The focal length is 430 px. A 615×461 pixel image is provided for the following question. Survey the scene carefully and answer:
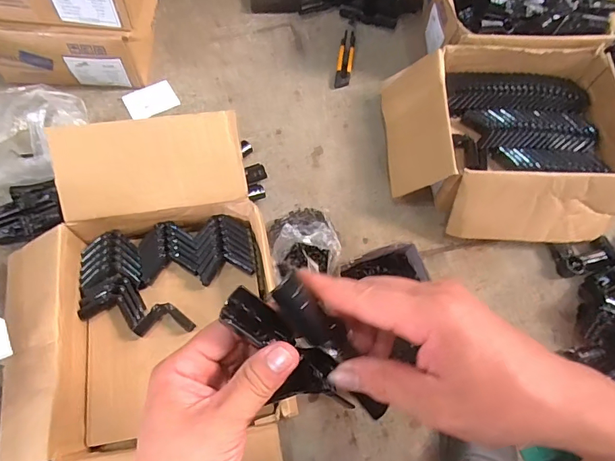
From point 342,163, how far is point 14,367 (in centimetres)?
62.5

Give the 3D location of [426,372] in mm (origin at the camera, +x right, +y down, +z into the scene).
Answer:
(69, 82, 247)

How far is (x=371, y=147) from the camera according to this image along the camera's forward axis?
87.0 centimetres

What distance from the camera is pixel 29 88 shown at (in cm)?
80.2

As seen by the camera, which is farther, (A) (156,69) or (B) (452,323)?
(A) (156,69)

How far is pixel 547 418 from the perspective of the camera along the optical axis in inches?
8.68

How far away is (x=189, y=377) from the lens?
0.27 metres

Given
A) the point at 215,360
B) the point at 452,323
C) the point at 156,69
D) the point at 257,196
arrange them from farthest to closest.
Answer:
the point at 156,69 > the point at 257,196 > the point at 215,360 > the point at 452,323

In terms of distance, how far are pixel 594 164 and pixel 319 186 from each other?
0.50 m

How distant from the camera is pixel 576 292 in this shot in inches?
29.49

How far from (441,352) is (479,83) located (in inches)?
30.24

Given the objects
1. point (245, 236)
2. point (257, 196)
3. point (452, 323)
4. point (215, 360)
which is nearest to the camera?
point (452, 323)

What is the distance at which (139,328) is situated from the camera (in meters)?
0.64

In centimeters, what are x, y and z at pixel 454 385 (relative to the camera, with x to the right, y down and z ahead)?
(7.9, 8.3, 23.0)

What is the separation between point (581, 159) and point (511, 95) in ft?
0.58

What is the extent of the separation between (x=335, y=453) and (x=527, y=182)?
1.711ft

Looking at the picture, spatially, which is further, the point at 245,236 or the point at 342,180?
the point at 342,180

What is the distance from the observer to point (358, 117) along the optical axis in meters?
0.90

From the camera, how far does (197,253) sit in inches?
26.71

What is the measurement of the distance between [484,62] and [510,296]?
1.511 feet

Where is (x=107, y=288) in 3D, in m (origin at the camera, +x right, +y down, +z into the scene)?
(-0.304, 0.088, 0.652)

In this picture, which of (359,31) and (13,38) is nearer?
(13,38)

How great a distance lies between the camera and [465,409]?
9.00 inches
